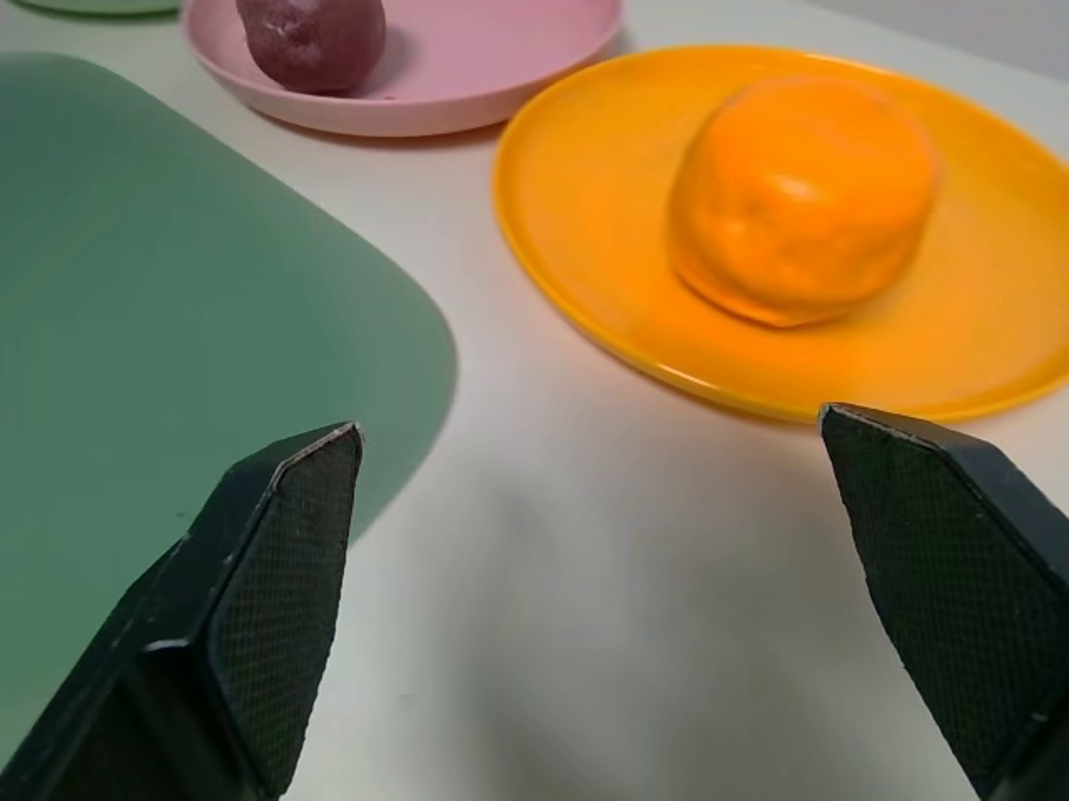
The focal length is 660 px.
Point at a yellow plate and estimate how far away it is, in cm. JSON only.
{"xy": [966, 341], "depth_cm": 20.1}
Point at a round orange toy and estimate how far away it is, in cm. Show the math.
Location: (807, 184)
Endpoints: (686, 158), (920, 243)
Size in the image = sqrt((920 - 686)^2 + (243 - 158)^2) = 249 px
True size: about 6.9 cm
Distance from the camera = focal length * true size / size in the image = 660 * 6.9 / 249 = 18.3 cm
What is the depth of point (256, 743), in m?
0.063
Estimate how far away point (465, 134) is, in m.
0.281
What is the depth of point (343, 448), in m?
0.093
